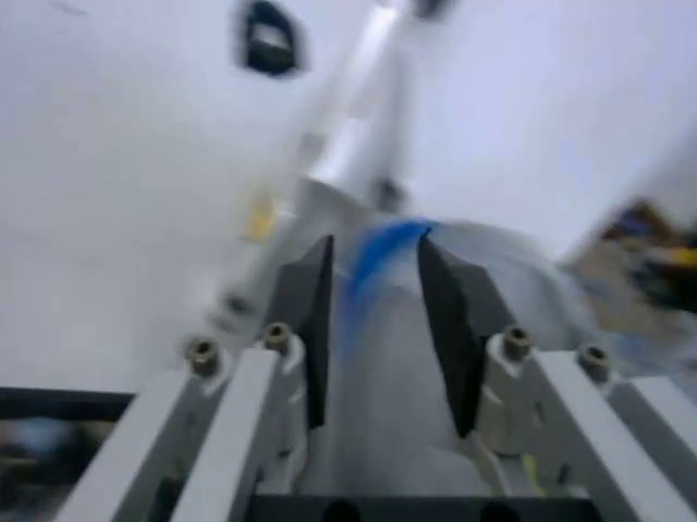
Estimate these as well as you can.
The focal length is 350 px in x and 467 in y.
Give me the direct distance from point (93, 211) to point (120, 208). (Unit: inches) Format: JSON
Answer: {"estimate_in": 1.0}
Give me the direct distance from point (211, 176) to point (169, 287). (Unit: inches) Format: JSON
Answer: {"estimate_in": 5.3}
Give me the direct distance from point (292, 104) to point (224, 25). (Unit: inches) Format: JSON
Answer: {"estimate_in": 3.1}
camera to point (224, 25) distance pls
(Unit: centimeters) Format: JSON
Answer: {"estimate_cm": 29.1}
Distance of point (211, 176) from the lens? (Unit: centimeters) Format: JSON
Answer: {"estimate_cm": 36.4}
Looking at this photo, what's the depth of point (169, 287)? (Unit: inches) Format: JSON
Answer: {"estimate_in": 16.9}
